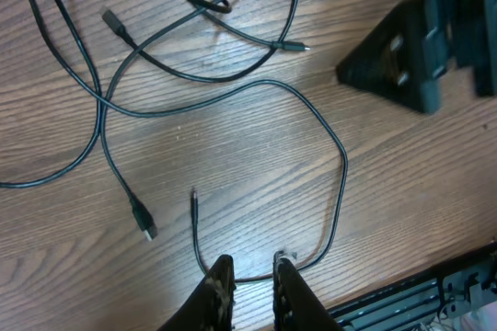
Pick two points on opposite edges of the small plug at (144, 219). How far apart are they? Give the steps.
Real span ≈ 4.9 cm
Endpoints: (131, 197), (154, 236)
Span in pixels = √((154 - 131)² + (236 - 197)²) = 45 px
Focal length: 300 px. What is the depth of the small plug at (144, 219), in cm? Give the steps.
Distance from the camera = focal length · real span / span in pixels = 300 · 4.9 / 45 = 32.7 cm
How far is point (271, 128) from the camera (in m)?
0.332
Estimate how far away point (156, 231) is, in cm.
33.2
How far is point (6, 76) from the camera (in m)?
0.278
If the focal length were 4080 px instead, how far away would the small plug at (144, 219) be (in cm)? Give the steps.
Distance from the camera = focal length · real span / span in pixels = 4080 · 4.9 / 45 = 444.3 cm
